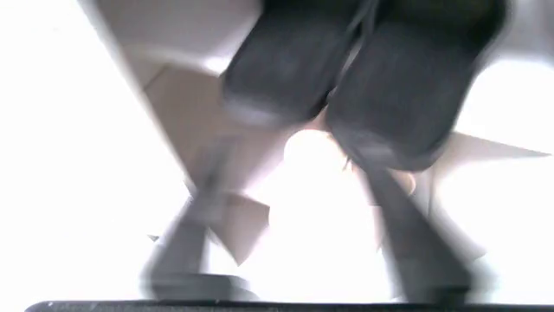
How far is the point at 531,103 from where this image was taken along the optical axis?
0.633ft

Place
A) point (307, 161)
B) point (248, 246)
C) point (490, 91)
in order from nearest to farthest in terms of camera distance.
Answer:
point (490, 91), point (307, 161), point (248, 246)

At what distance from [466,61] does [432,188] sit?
26.7cm

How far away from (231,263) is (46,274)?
595 mm

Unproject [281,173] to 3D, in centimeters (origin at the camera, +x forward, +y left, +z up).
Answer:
(43.4, -0.9, -3.0)

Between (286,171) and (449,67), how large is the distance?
277 mm

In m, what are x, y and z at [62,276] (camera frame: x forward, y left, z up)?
(0.779, 0.587, -0.340)

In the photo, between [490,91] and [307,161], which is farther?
[307,161]

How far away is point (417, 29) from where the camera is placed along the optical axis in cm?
21.0

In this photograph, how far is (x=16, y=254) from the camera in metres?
0.823

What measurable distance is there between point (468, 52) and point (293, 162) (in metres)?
0.273

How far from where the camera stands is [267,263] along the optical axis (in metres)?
0.605

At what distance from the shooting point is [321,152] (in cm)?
42.9

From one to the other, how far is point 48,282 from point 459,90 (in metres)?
1.026

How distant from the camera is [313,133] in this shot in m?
0.434

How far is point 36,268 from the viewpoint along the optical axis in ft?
2.617

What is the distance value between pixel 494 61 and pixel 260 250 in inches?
20.75

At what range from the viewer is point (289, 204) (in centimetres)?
40.7

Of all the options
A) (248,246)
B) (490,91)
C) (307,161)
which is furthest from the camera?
(248,246)

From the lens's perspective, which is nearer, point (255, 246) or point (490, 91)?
point (490, 91)

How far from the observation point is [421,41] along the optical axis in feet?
0.674

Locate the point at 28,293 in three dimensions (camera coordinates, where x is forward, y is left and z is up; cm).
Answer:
(76.3, 66.5, -37.6)

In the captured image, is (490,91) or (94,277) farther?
(94,277)
